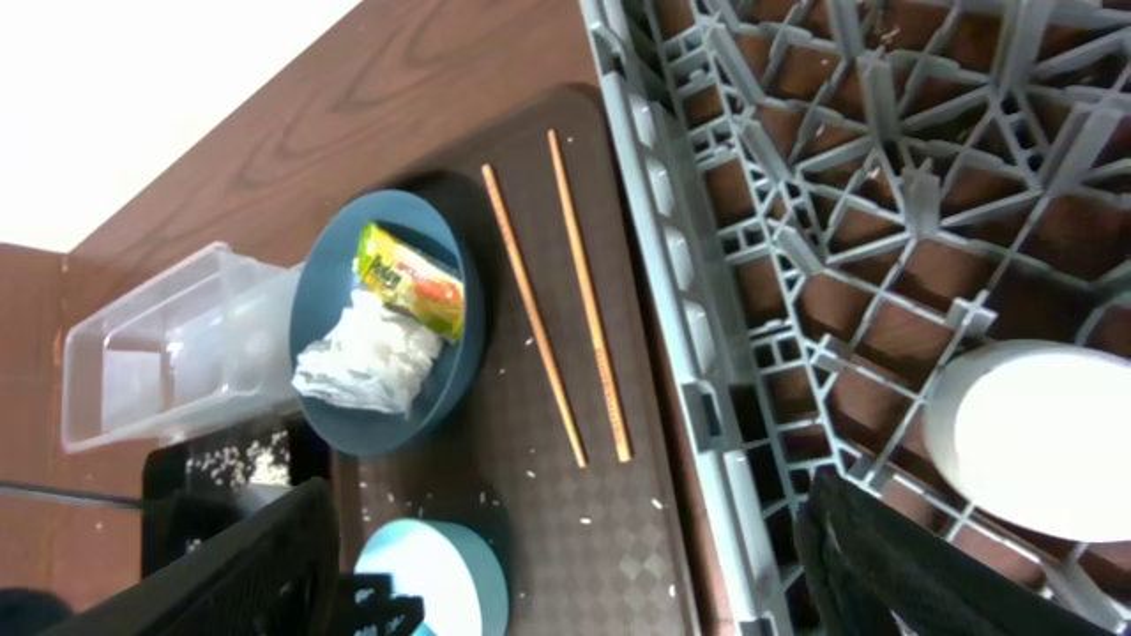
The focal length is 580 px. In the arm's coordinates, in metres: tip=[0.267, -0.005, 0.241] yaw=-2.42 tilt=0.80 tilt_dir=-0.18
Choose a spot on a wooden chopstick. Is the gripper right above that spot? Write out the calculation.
Wooden chopstick: pixel (488, 170)
Where the gripper would land: (813, 449)
Offset right in the picture ≈ -0.222 m
Offset up in the picture ≈ 0.203 m
Picture right, in the arm's axes = (cos(yaw), sin(yaw)) = (cos(-2.42), sin(-2.42)) = (-0.751, -0.661)
Picture up, in the arm's axes = (-sin(yaw), cos(yaw)) = (0.661, -0.751)
Move = offset right × picture right + offset up × picture up = -0.222 × (-0.751, -0.661) + 0.203 × (0.661, -0.751) = (0.301, -0.006) m
New position = tip + move = (0.267, -0.005) + (0.301, -0.006) = (0.568, -0.011) m
Length of the move = √(0.301² + (-0.006)²) = 0.301 m
Lined up (within 0.02 m)? 0.301 ≥ 0.02, so no
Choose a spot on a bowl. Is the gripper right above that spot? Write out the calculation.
Bowl: pixel (359, 431)
Where the gripper would land: (813, 449)
Offset right in the picture ≈ -0.326 m
Offset up in the picture ≈ 0.002 m
Picture right, in the arm's axes = (cos(yaw), sin(yaw)) = (cos(-2.42), sin(-2.42)) = (-0.751, -0.661)
Picture up, in the arm's axes = (-sin(yaw), cos(yaw)) = (0.661, -0.751)
Move = offset right × picture right + offset up × picture up = -0.326 × (-0.751, -0.661) + 0.002 × (0.661, -0.751) = (0.246, 0.214) m
New position = tip + move = (0.267, -0.005) + (0.246, 0.214) = (0.513, 0.209) m
Length of the move = √(0.246² + 0.214²) = 0.326 m
Lined up (within 0.02 m)? 0.326 ≥ 0.02, so no
